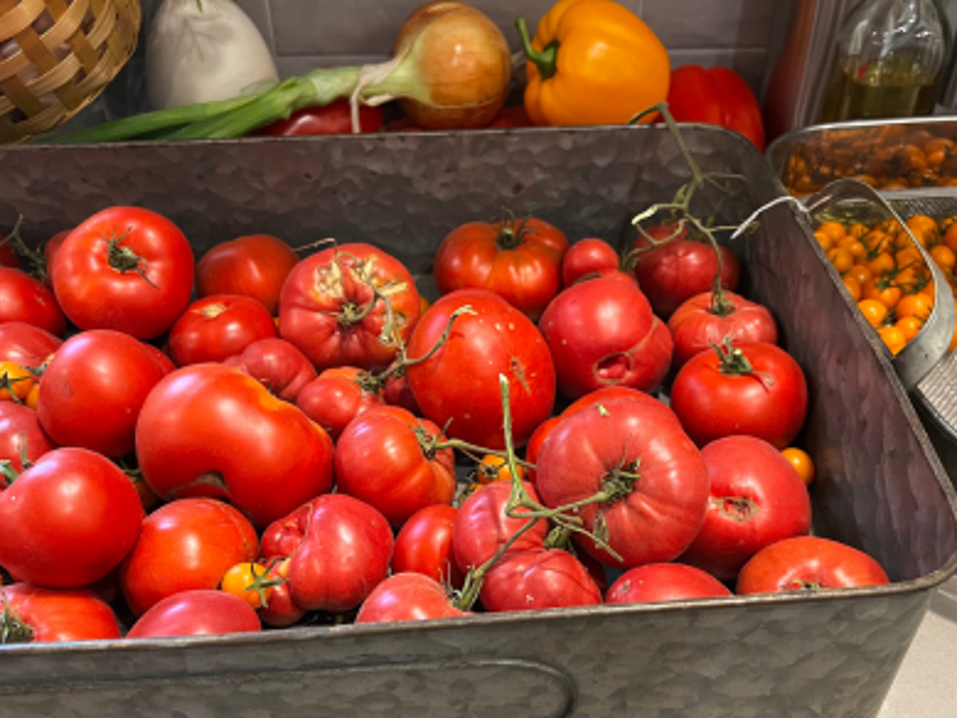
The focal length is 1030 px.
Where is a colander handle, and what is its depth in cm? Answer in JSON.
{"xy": [941, 308], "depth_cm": 47.3}
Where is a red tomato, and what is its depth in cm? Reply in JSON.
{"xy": [28, 611], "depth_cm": 43.9}
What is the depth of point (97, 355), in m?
0.502
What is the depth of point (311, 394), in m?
0.540
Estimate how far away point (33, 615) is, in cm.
43.7
